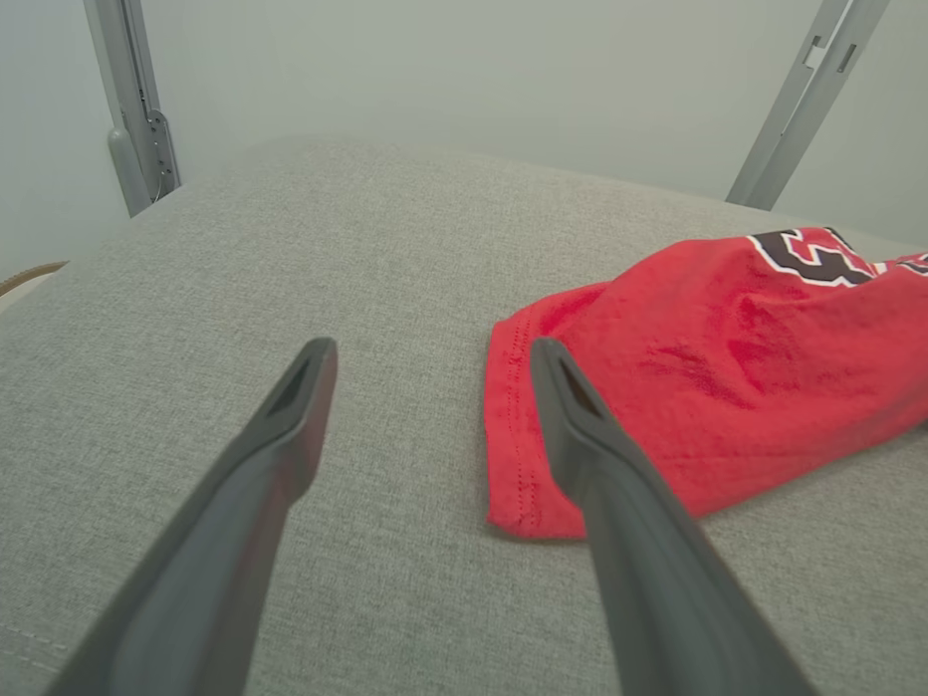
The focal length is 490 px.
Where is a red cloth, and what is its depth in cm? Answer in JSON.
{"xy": [770, 350], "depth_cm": 21.2}
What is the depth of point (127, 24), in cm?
74.0
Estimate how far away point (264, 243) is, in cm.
31.7
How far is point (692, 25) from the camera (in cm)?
62.8
